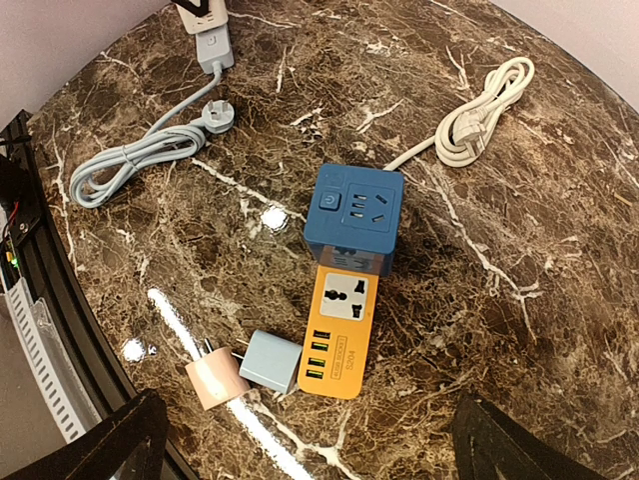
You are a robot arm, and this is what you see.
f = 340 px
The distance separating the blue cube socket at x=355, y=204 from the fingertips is 151 millimeters.
